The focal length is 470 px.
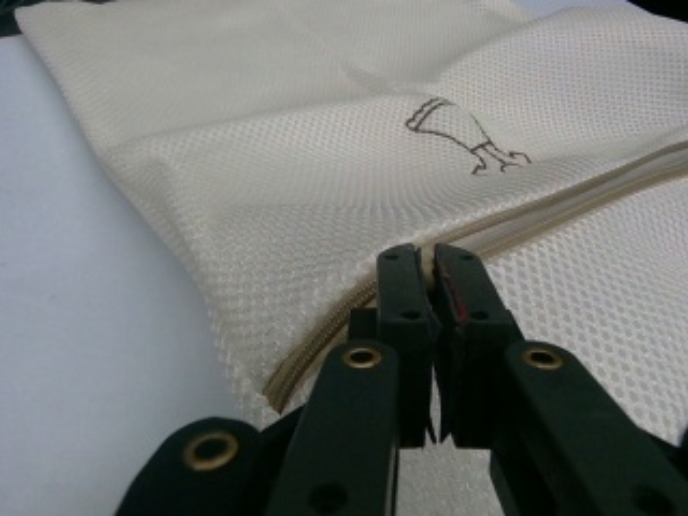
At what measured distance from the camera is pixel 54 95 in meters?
0.295

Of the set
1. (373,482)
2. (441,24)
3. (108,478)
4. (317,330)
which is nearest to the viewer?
(373,482)

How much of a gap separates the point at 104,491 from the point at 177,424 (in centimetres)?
3.0

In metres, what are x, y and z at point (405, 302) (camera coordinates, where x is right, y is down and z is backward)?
(0.011, 0.008, -0.085)

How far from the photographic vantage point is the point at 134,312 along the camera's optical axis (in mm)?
210

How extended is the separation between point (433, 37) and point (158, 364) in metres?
0.315

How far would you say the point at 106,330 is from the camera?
204mm

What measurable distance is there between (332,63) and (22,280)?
0.236m

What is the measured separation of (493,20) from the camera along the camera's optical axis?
1.316ft

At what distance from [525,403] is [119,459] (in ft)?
0.533

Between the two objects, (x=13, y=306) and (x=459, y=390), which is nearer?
(x=459, y=390)

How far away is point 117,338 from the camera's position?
202mm

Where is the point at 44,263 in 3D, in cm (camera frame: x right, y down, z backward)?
(-13.7, 0.2, -22.1)

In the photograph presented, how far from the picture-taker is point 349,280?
0.130m

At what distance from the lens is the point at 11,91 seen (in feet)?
0.963

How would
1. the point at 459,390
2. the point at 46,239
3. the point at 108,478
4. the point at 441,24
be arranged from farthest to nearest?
1. the point at 441,24
2. the point at 46,239
3. the point at 108,478
4. the point at 459,390

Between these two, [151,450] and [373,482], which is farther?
[151,450]

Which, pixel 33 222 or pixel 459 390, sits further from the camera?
pixel 33 222

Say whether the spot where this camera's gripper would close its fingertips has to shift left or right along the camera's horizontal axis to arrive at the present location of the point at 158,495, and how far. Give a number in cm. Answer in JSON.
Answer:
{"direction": "left", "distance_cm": 3.9}

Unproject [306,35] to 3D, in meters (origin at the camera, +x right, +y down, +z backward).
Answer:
(-0.029, -0.172, -0.361)

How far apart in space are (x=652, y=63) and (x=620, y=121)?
43mm

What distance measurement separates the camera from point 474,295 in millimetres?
86

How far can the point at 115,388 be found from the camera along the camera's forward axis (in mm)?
189

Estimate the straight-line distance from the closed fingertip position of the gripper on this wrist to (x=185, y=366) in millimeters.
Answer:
126

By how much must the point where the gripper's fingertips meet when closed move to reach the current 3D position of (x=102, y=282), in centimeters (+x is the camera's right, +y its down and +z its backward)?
(-12.8, 0.5, -10.6)

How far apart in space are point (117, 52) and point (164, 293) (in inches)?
7.75

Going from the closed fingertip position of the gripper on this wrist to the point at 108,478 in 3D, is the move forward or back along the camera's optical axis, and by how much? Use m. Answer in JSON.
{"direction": "forward", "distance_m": 0.058}
